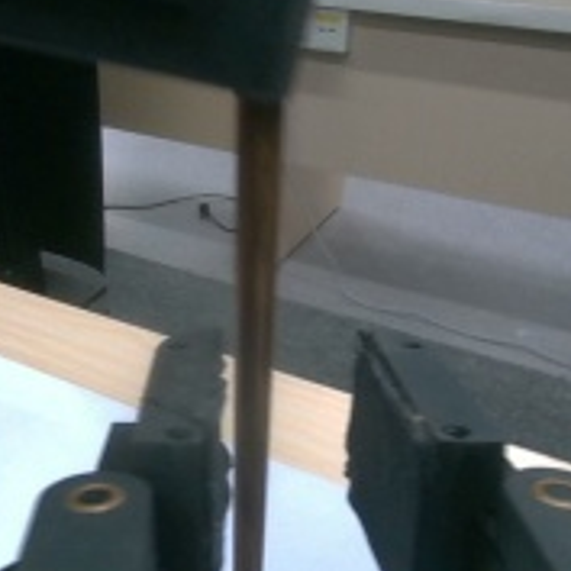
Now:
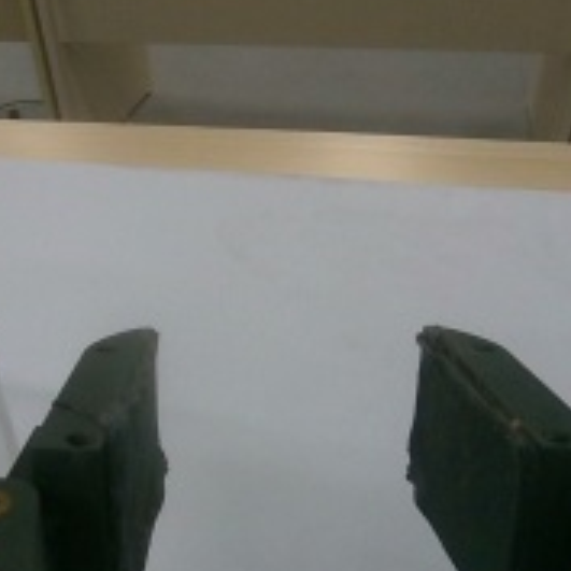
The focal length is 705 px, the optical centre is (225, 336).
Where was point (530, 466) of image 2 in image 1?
on the gripper
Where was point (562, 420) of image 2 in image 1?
on the gripper
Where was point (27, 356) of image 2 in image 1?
out of view
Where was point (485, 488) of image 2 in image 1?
on the gripper
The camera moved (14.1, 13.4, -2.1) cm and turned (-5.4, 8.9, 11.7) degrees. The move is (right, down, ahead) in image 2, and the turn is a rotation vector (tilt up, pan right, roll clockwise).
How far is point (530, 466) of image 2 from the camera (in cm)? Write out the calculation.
Match in image 1: it moves with the camera, so can't triangulate
Estimated depth ≈ 7.0 cm
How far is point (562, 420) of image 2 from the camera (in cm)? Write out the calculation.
Match in image 1: it moves with the camera, so can't triangulate
Estimated depth ≈ 7.4 cm
